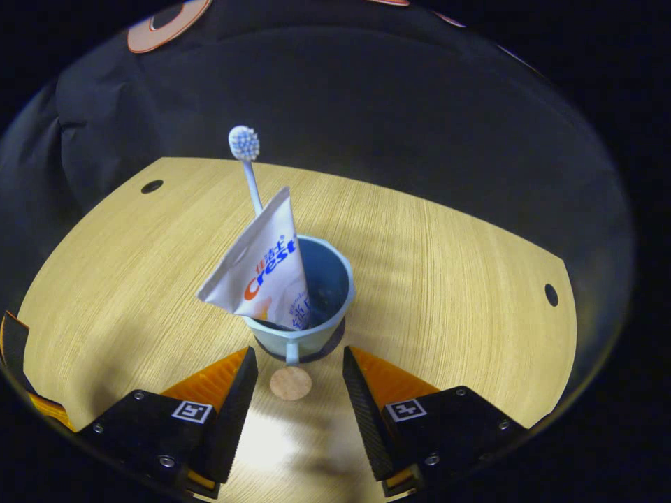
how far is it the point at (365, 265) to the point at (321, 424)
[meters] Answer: About 0.214 m.
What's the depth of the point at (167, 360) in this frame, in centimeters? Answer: About 16.1 cm.
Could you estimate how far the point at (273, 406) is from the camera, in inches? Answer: About 6.1 in.
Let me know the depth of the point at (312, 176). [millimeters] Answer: About 370 mm.
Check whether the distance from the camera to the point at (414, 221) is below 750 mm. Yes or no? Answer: Yes.
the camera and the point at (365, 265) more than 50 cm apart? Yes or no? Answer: No.
